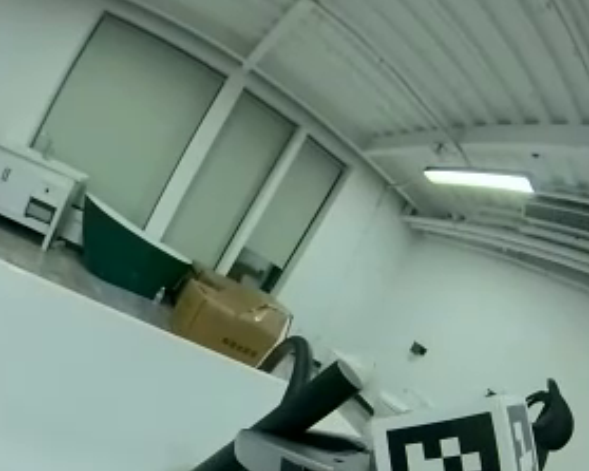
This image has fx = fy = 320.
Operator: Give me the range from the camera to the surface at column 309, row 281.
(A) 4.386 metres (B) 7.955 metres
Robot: (A) 4.386 metres
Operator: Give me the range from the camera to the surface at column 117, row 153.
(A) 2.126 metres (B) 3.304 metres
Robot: (B) 3.304 metres
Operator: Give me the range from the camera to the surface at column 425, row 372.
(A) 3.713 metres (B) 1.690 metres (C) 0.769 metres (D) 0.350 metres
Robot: (A) 3.713 metres
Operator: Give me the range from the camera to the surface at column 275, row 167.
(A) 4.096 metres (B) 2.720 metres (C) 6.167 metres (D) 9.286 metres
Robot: (A) 4.096 metres
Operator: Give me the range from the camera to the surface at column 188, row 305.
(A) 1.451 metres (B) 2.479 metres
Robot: (B) 2.479 metres
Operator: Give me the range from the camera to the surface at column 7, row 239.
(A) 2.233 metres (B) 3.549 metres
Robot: (A) 2.233 metres
